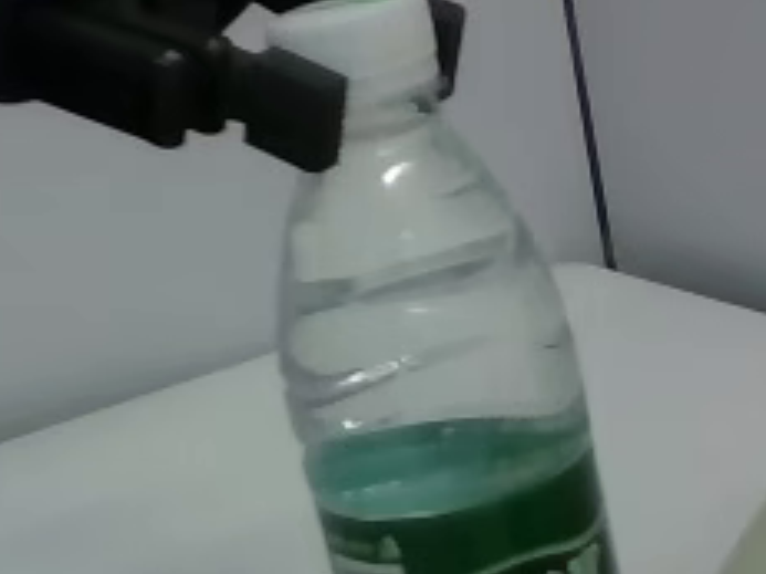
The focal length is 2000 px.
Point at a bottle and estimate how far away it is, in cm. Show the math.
Pixel: (432, 376)
Edges: (310, 478), (584, 409)
Size in pixels = sqrt((584 - 310)**2 + (478 - 409)**2) = 283 px
Actual size ~ 5.7 cm
Distance from the camera = focal length * actual size / size in pixels = 2000 * 5.7 / 283 = 40.3 cm
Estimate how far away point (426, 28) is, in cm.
39.0
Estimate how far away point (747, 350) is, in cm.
76.5
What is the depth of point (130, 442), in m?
0.828
